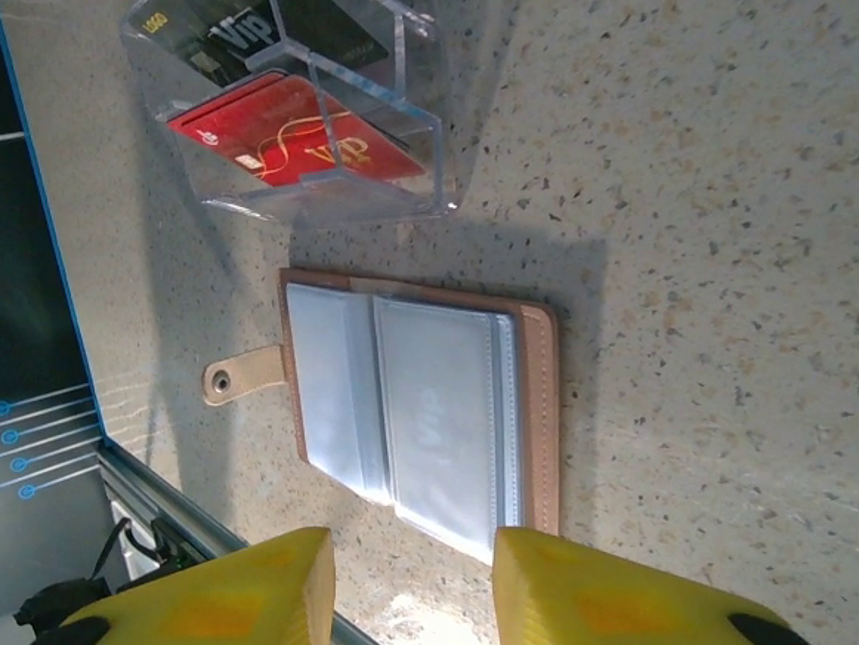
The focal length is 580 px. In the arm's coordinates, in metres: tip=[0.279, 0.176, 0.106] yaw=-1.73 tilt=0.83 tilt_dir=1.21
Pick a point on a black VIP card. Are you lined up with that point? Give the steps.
Black VIP card: at (213, 22)
Where the gripper would land, going straight down: (674, 390)
Gap right in the picture: about -0.136 m
Gap up in the picture: about 0.103 m
Picture right, in the arm's axes = (cos(yaw), sin(yaw)) = (cos(-1.73), sin(-1.73)) = (-0.159, -0.987)
Picture up, in the arm's axes = (-sin(yaw), cos(yaw)) = (0.987, -0.159)
Move = gap right * picture right + gap up * picture up = -0.136 * (-0.159, -0.987) + 0.103 * (0.987, -0.159) = (0.123, 0.118) m
Goal = tip + move = (0.279, 0.176) + (0.123, 0.118) = (0.402, 0.294) m
Length of the move = sqrt(0.123^2 + 0.118^2) = 0.170 m
Lined up (within 0.02 m)? 0.170 >= 0.02, so no
